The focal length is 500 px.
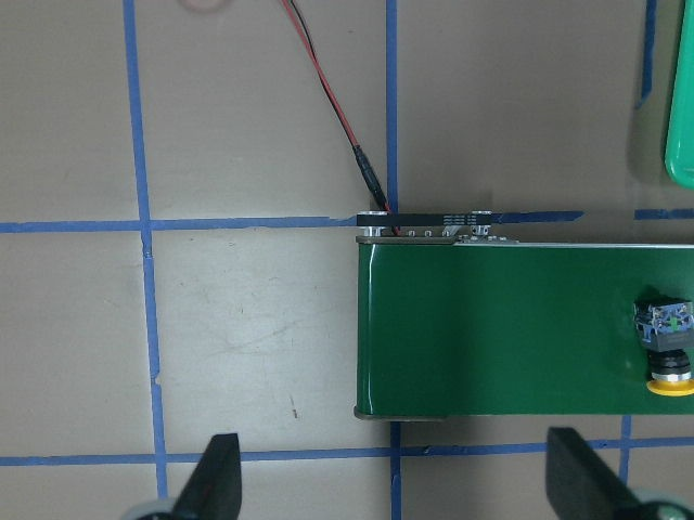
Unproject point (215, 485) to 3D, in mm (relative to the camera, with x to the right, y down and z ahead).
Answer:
(-32, 54, 121)

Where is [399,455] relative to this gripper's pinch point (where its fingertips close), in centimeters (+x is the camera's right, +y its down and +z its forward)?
(3.9, 14.3, 35.9)

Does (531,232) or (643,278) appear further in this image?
(531,232)

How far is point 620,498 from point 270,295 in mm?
411

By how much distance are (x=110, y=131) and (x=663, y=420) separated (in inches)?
24.60

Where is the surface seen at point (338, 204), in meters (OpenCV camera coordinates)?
(-0.011, -0.056, 0.487)

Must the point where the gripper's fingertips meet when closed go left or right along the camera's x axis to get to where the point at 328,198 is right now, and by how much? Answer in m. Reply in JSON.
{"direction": "left", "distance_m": 0.034}

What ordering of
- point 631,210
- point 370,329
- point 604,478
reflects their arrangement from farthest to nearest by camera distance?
point 631,210 > point 370,329 > point 604,478

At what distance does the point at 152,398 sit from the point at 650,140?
1.813ft

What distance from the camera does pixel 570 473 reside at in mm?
128

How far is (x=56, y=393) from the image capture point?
1.652ft

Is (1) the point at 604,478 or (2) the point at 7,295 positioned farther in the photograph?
(2) the point at 7,295

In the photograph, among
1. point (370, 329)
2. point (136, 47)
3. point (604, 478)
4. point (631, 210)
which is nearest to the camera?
point (604, 478)

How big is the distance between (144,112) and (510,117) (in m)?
0.346

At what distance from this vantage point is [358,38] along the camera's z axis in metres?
0.468

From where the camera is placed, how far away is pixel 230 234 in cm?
48.8

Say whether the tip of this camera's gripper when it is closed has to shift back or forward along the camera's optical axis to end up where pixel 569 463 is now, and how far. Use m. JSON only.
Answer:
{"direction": "back", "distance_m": 0.032}

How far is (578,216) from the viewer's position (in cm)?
49.4

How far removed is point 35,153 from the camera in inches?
18.66

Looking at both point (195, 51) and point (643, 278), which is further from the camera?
point (195, 51)

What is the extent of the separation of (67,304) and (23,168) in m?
0.136

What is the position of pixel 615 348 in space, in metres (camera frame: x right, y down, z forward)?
(0.231, 0.075, 0.437)

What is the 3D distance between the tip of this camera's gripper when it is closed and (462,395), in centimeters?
29.4

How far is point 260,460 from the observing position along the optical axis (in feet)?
1.697

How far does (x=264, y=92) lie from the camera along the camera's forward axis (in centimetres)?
47.2

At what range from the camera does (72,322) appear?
0.495 m

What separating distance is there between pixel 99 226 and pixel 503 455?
1.530 feet
